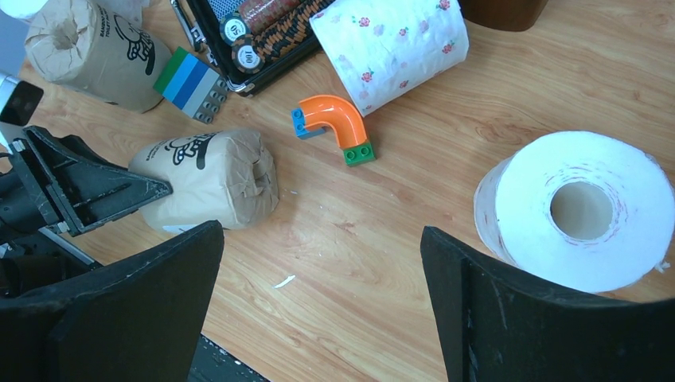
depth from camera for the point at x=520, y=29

Looks like 14.0 inches.

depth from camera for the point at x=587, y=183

Looks like 9.1 inches.

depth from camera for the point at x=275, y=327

Looks like 15.8 inches.

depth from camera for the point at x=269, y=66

Looks like 15.3 inches.

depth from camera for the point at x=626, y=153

Looks like 8.9 inches.

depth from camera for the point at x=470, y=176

Looks like 14.1 inches.

